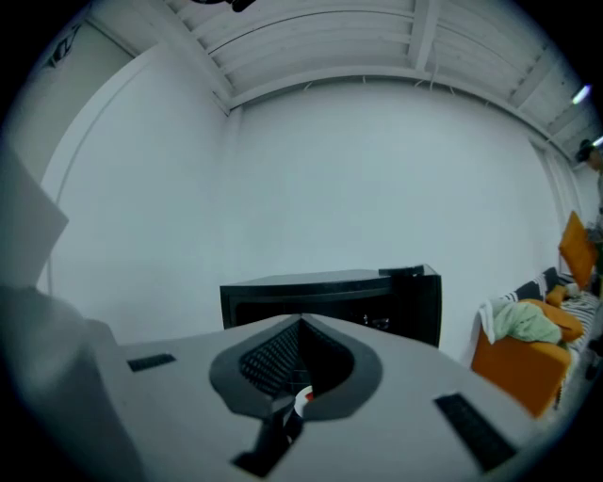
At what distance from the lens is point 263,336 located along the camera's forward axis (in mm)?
71

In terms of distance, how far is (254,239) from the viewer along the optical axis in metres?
0.927

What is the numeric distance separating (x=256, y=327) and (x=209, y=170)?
1287 millimetres

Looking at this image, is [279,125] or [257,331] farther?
[279,125]

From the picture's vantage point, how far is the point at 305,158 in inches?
36.06

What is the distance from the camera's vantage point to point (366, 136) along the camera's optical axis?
0.845 m

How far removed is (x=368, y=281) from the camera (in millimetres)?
237

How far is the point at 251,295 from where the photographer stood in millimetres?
258

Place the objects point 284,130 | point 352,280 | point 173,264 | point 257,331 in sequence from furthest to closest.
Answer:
point 284,130, point 173,264, point 352,280, point 257,331

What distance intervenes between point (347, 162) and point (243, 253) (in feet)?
3.064

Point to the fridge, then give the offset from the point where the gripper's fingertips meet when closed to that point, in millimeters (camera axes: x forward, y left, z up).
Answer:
[330,296], offset (135, -56, -42)

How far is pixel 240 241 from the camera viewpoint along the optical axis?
944mm

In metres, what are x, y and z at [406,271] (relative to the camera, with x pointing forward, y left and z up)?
(0.201, -0.170, -0.047)

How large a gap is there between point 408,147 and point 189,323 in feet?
6.143

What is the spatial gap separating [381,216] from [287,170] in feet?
2.255

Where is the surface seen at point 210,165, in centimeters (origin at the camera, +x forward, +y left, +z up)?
(95.6, 74.9, 63.0)

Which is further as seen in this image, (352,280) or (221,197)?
(221,197)

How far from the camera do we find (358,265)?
0.782 metres
